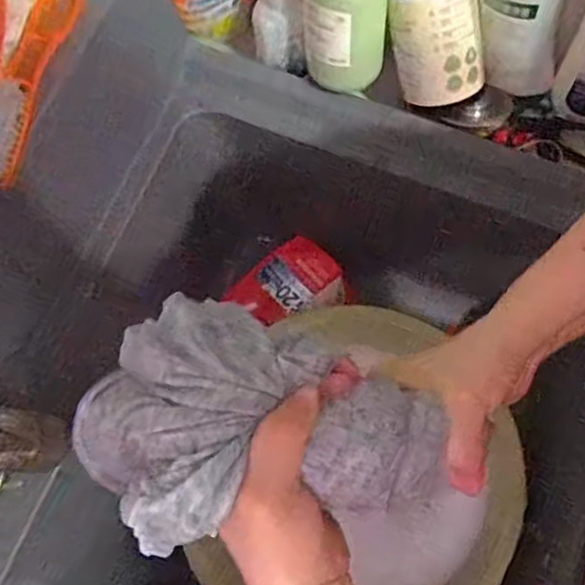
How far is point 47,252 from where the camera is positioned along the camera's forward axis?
61.4 cm

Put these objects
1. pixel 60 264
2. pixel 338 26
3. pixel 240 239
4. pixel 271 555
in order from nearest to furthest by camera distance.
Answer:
pixel 271 555
pixel 338 26
pixel 60 264
pixel 240 239

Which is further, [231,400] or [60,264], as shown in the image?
[60,264]

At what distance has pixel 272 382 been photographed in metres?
0.309

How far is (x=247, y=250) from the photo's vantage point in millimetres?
745

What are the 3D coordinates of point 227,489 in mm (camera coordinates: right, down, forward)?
(-29, 90, 286)

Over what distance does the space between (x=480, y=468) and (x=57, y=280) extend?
0.446 meters

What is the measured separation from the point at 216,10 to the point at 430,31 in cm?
23.3

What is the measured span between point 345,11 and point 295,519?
440 millimetres

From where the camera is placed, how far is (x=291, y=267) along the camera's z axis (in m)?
0.798

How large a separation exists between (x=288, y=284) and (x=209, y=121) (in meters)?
0.223

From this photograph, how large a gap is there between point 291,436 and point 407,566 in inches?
16.62

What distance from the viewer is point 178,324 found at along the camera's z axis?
32.3cm

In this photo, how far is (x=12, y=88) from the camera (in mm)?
511

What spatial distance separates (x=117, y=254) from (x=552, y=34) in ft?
1.575

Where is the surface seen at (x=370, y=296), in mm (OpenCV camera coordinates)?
(104, 6, 807)

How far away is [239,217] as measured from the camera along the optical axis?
734 millimetres

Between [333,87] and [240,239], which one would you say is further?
[240,239]

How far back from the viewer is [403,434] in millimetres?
309

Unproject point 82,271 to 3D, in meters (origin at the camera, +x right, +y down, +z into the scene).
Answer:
(-0.203, -0.019, 0.637)

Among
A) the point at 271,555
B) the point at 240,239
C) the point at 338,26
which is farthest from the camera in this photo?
the point at 240,239

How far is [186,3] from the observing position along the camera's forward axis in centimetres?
63.6

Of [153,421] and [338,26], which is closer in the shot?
[153,421]
